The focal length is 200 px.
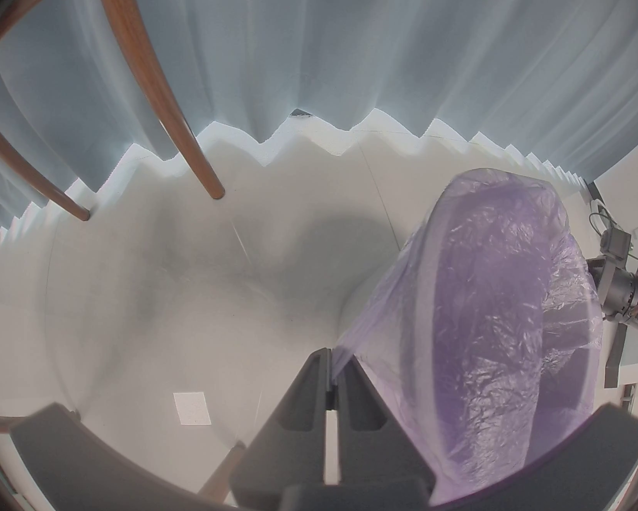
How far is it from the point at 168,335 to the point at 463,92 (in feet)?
2.80

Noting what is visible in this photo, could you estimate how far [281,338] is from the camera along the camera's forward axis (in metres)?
0.28

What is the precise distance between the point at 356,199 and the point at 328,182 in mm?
64

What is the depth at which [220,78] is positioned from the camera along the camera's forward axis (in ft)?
0.85

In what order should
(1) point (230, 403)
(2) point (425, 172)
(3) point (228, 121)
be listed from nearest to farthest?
(1) point (230, 403), (3) point (228, 121), (2) point (425, 172)

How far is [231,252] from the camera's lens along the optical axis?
1.041ft

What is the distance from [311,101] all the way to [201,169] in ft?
0.90

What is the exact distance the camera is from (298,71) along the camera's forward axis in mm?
303

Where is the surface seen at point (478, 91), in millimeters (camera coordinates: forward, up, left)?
(332, 428, -416)

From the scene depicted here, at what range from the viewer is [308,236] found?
0.34 metres

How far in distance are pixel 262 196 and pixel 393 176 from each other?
28.1 cm

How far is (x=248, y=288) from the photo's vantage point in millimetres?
302

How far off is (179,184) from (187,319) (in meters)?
0.27

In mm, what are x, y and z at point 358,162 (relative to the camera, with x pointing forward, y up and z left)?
(409, 206, -87)

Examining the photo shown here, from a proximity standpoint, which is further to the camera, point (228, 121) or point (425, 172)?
point (425, 172)

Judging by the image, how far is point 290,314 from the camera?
295 mm

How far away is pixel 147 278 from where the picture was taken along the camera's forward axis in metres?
0.29

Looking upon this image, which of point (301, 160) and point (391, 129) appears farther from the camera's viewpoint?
point (391, 129)

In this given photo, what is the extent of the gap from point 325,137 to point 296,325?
1.336ft

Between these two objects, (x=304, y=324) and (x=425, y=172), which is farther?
(x=425, y=172)

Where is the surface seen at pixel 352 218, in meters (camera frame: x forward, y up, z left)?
(0.360, 0.068, -0.062)

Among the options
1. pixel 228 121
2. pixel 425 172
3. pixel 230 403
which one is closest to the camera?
pixel 230 403

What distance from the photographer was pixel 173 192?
1.126ft
